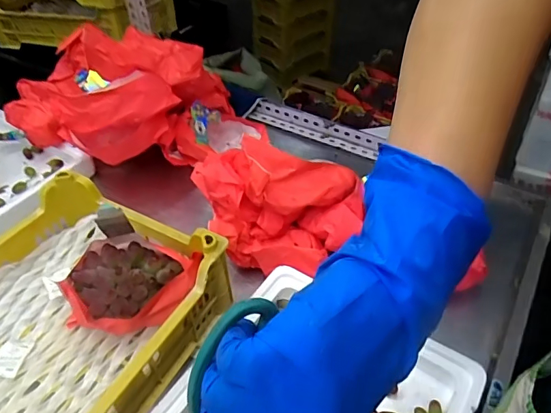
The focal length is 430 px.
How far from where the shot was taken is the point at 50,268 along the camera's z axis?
2.045 feet

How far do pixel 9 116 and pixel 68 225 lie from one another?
0.28 m

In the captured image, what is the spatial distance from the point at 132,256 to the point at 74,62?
0.50 metres

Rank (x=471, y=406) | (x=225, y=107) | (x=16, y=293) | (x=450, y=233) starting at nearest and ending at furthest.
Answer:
(x=450, y=233) → (x=471, y=406) → (x=16, y=293) → (x=225, y=107)

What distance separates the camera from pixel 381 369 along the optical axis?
0.17 metres

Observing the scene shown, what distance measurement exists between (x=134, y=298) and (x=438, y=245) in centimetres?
42.9

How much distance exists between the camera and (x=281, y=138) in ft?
2.85

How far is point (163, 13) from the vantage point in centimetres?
105.4

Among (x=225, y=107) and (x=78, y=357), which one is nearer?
(x=78, y=357)

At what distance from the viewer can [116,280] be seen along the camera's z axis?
51.7 centimetres

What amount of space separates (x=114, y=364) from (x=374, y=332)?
458 millimetres

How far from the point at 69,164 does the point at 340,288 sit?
76.5 centimetres

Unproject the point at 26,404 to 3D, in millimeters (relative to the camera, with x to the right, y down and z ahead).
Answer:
(-284, 226, 498)

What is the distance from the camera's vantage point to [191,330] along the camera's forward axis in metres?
0.56

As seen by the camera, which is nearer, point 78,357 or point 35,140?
point 78,357

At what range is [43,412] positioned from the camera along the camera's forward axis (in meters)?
0.49

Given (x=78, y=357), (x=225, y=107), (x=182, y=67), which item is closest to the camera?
(x=78, y=357)

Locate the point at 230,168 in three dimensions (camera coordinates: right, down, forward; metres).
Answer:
(-0.066, -0.055, 0.634)

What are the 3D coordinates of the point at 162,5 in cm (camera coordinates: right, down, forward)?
(-27.0, -48.2, 104.4)

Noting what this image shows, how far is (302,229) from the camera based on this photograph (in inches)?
26.10

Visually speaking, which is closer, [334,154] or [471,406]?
[471,406]

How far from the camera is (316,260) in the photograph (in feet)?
2.04

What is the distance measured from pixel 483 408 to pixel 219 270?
0.35 metres
